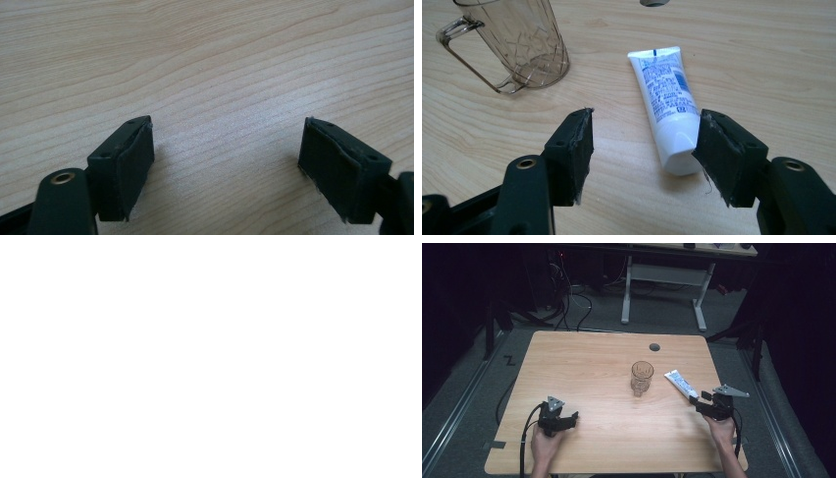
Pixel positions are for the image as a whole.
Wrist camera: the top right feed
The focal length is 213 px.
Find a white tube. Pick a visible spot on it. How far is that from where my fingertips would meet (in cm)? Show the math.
Where the fingertips would meet: pixel (644, 133), depth ≈ 11.2 cm
White tube: pixel (666, 108), depth ≈ 16.0 cm
Ahead = object depth - fingertip depth = 16.0 - 11.2 = 4.8 cm
Right of the fingertips ≈ 2.0 cm
Down from the fingertips ≈ -1.5 cm
Distance = sqrt(ahead^2 + right^2 + down^2) = sqrt(4.8^2 + 2.0^2 + (-1.5)^2) = 5.4 cm
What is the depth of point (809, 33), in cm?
25.2
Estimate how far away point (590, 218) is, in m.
0.157
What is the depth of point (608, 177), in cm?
17.4
